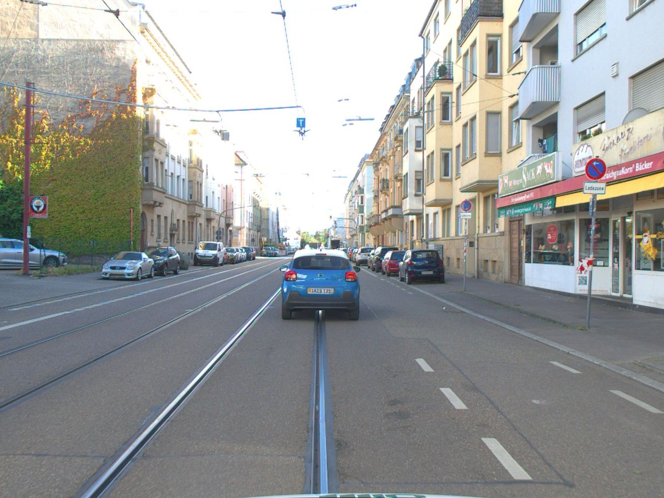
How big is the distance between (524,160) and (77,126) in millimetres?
31832

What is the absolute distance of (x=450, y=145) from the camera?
3903 centimetres

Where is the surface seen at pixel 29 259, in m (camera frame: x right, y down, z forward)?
(-13.46, 0.44, 29.91)

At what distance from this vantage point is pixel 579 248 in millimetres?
20065

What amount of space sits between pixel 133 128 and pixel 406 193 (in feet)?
67.6

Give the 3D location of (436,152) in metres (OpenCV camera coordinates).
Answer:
(6.10, -5.40, 39.07)

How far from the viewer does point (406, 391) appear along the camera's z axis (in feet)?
24.6

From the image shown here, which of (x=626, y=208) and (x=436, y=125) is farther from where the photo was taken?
(x=436, y=125)

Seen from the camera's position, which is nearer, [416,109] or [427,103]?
[427,103]

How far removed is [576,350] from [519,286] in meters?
15.6

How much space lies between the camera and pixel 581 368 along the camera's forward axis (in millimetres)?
9131

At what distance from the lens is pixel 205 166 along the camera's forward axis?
71.6 meters

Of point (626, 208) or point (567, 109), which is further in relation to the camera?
point (567, 109)

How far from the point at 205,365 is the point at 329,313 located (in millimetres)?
5048

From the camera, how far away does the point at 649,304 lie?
1571 cm

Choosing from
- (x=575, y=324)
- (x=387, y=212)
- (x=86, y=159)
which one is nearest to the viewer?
(x=575, y=324)

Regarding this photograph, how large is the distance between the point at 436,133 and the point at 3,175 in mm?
28566

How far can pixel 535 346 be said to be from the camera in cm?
1145

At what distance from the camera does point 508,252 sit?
27735mm

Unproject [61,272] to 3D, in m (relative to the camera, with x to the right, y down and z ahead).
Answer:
(-13.01, 1.05, 32.29)

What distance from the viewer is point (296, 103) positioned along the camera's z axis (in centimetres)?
2326

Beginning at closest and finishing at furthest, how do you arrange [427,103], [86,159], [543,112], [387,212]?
[543,112], [427,103], [86,159], [387,212]

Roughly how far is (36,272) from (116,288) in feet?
25.9
